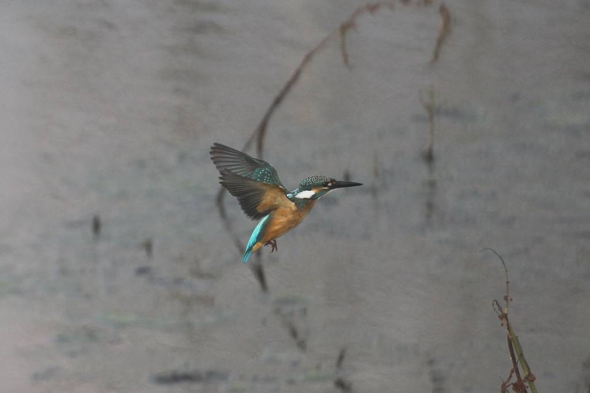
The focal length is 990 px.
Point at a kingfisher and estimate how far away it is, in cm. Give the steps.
Position in the image: (268, 195)
Edges: (210, 152), (306, 215)
Span in the image = sqrt((306 - 210)^2 + (215 - 152)^2) = 115 px
Actual span ≈ 13.0 cm
Depth = focal length * actual span / span in the image = 990 * 13.0 / 115 = 111.9 cm
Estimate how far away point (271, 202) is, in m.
1.126
